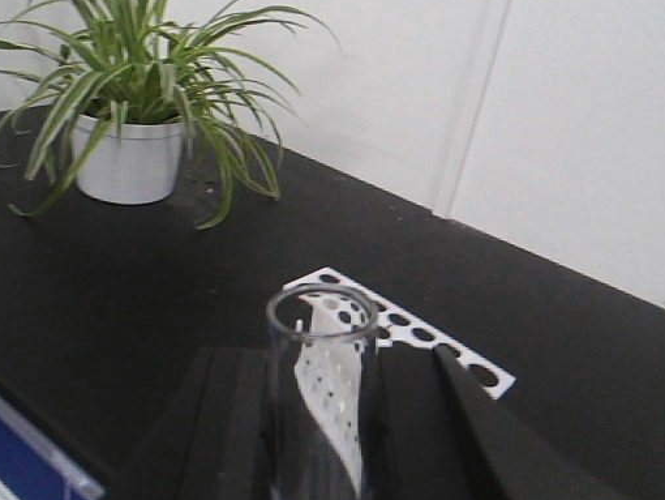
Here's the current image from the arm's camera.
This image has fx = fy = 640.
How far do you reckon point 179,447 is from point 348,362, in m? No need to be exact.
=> About 0.03 meters
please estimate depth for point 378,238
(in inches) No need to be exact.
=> About 39 inches
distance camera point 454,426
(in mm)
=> About 100 millimeters
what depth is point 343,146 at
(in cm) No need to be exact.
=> About 119 centimeters
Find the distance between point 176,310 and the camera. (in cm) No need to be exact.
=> About 73 centimeters
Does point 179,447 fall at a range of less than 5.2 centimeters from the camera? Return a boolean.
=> False
